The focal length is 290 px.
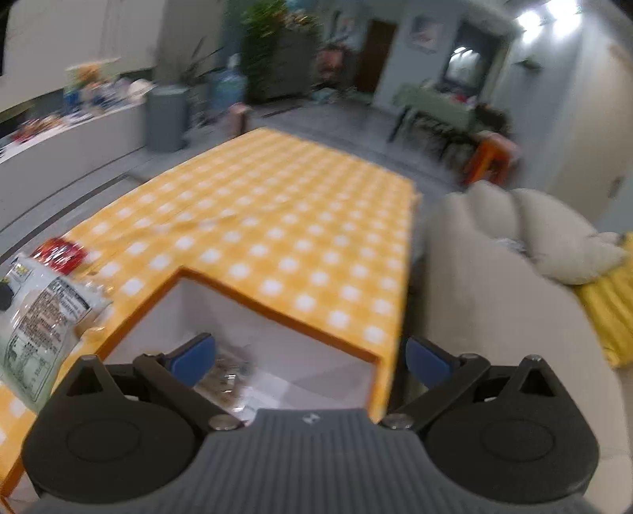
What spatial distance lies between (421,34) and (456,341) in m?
5.093

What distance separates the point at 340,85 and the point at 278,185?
200.29 inches

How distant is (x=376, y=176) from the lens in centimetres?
89.8

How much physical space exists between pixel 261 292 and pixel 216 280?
16.0 cm

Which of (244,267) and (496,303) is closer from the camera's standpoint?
(244,267)

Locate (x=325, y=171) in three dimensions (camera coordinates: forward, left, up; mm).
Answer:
(814, -34, 270)

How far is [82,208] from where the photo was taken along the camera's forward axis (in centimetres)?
101.7

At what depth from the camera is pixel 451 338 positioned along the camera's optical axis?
0.575m

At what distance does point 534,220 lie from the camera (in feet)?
2.657

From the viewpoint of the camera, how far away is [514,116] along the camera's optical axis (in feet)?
7.972

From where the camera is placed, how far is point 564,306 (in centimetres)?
61.7

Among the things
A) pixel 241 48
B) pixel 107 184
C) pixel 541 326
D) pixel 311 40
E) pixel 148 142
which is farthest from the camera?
pixel 311 40

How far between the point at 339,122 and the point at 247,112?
1.613 meters

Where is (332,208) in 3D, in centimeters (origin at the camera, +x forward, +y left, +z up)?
(65.8, -4.4, 12.9)

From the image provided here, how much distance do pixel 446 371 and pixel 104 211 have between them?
0.599 meters

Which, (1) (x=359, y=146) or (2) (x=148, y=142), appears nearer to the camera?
(2) (x=148, y=142)

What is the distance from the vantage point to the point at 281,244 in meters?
0.520

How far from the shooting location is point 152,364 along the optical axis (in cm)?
8.0

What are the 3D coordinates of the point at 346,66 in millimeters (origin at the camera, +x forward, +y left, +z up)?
(4469, -607, 3626)

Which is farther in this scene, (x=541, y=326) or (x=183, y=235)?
(x=541, y=326)

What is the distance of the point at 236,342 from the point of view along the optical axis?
30.9cm

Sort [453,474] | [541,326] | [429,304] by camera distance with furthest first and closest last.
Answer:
[429,304] > [541,326] > [453,474]

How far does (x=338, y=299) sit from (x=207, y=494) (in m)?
0.424
